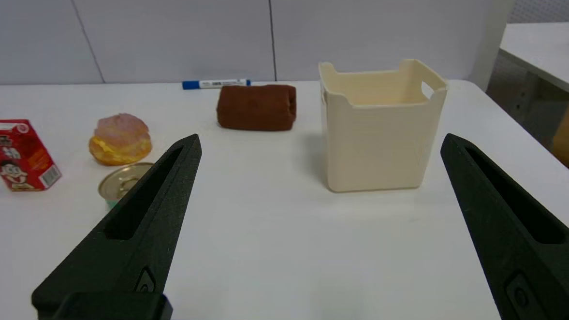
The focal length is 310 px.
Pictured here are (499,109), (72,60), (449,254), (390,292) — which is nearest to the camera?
(390,292)

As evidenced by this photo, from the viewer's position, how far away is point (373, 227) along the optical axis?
0.314 metres

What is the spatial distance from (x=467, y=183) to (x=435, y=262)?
0.211 meters

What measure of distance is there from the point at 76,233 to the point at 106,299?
340mm

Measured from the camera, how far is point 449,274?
0.866 ft

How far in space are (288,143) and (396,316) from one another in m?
0.277

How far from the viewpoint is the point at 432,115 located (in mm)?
299

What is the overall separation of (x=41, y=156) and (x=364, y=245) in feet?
1.313

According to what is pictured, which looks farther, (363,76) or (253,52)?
(253,52)

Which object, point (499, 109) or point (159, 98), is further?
point (159, 98)

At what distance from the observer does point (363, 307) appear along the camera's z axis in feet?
0.807

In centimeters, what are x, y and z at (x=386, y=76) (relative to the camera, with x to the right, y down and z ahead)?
(12.2, -10.0, 37.3)

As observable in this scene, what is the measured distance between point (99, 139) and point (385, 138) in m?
0.363

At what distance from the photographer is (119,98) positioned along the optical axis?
64.2 cm

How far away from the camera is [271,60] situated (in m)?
0.656

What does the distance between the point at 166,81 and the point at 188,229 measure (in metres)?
0.487

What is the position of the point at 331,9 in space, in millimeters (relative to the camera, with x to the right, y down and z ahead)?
(89, -283, 584)

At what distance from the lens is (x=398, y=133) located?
1.017ft

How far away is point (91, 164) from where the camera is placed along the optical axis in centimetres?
45.0

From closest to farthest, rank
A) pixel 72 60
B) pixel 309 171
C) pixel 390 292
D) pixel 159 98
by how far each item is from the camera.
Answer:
pixel 390 292 < pixel 309 171 < pixel 159 98 < pixel 72 60

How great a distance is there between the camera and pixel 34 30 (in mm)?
683

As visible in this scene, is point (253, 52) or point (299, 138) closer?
point (299, 138)

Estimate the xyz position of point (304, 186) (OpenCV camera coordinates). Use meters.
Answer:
(0.025, 0.032, 0.376)
